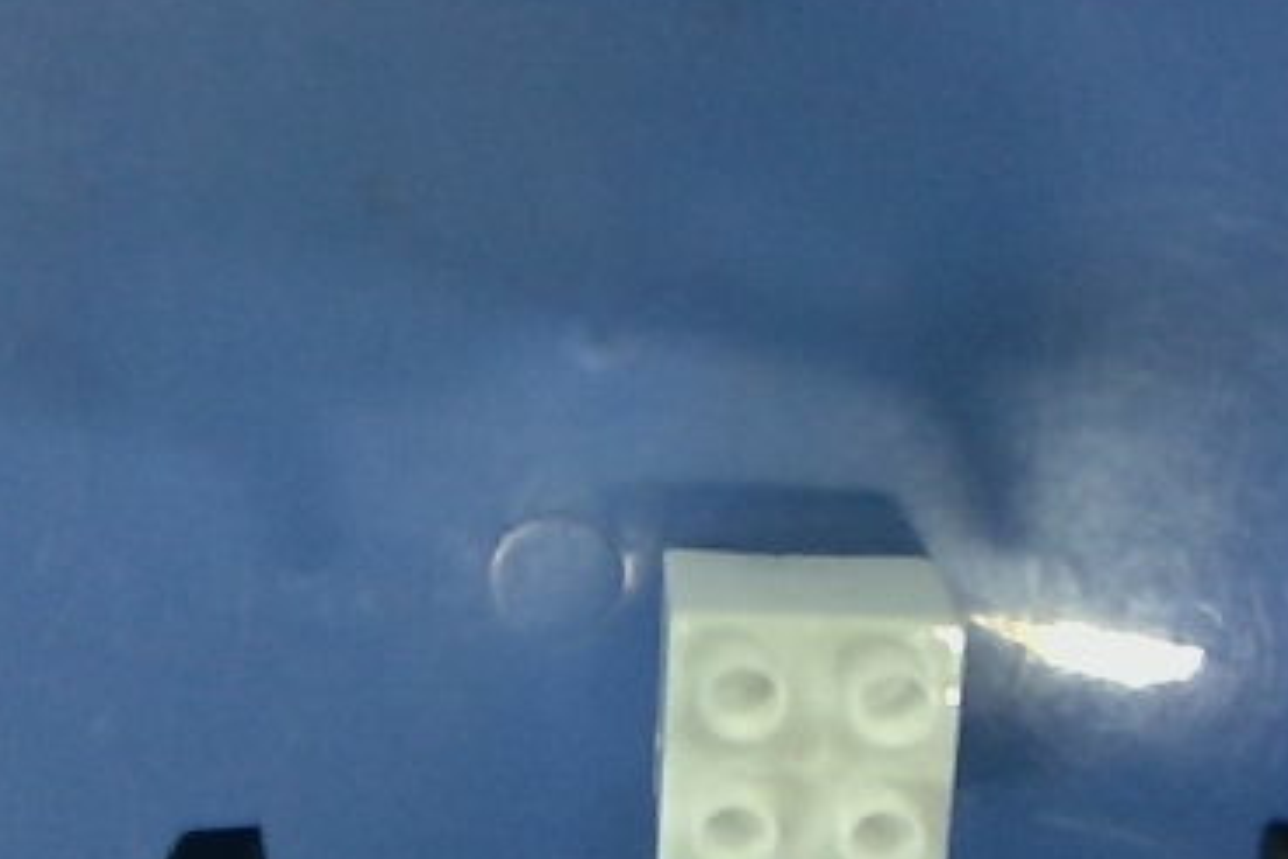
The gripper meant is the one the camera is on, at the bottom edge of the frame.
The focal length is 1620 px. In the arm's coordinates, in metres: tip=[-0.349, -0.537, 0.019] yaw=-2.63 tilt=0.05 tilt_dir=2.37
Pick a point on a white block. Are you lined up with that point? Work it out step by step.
White block: pixel (804, 724)
Going straight down, the gripper lands at: (759, 780)
Gap right in the image ~ 0.004 m
Gap up in the image ~ 0.006 m
Image right, in the arm's axes = (cos(yaw), sin(yaw)) = (cos(-2.63), sin(-2.63)) = (-0.872, -0.490)
Image up, in the arm's axes = (-sin(yaw), cos(yaw)) = (0.490, -0.872)
Move = gap right * image right + gap up * image up = 0.004 * (-0.872, -0.490) + 0.006 * (0.490, -0.872) = (-0.001, -0.007) m
New position = tip + move = (-0.349, -0.537) + (-0.001, -0.007) = (-0.350, -0.544) m
Length of the move = sqrt((-0.001)**2 + (-0.007)**2) = 0.007 m
Lined up (within 0.02 m)? 0.007 < 0.02, so yes
